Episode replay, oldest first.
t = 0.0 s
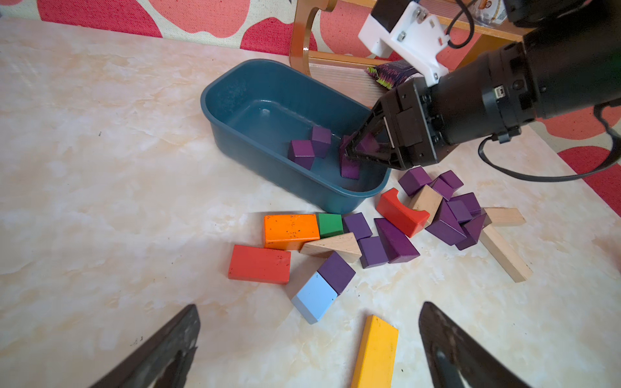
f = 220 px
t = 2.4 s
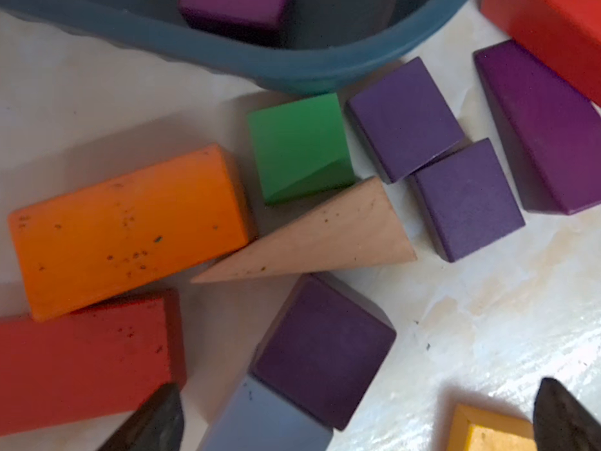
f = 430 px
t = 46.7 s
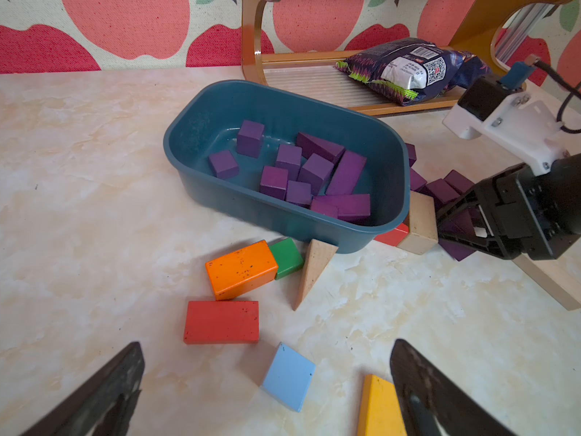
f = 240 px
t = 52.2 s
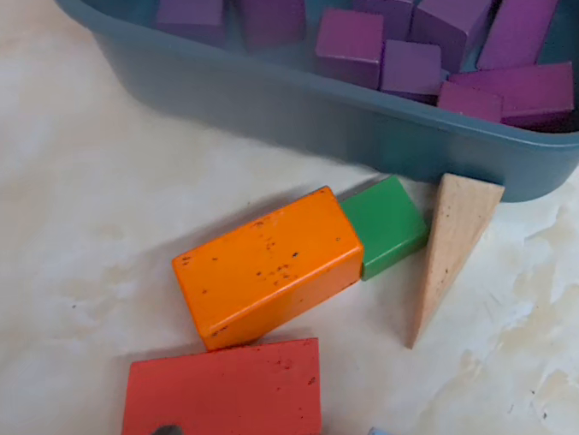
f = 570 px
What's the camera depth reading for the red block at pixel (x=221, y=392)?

About 21.4cm.

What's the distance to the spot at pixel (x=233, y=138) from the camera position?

About 27.6cm.

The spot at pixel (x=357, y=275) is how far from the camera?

About 23.5cm.

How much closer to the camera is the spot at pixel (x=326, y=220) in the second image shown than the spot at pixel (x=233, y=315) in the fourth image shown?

8.8cm.

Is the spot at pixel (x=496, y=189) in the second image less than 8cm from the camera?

No.

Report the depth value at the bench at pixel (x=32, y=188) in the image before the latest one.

About 23.9cm.

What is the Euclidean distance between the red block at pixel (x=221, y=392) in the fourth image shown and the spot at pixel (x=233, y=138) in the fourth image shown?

About 10.6cm.

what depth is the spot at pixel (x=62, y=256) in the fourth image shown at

About 25.8cm.

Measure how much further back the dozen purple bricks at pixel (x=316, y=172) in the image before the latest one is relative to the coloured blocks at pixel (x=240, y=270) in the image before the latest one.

About 7.9cm.

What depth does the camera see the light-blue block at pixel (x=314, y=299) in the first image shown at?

About 20.0cm.

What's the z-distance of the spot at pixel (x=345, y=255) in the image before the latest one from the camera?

About 27.0cm.

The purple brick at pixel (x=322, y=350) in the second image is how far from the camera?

About 12.7cm.

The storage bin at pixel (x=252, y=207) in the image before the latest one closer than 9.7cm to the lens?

No.

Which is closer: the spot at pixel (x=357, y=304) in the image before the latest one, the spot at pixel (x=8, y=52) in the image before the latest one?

The spot at pixel (x=357, y=304) in the image before the latest one.

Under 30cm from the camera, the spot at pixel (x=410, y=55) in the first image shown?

Yes.

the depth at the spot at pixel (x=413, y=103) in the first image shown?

About 16.5cm.

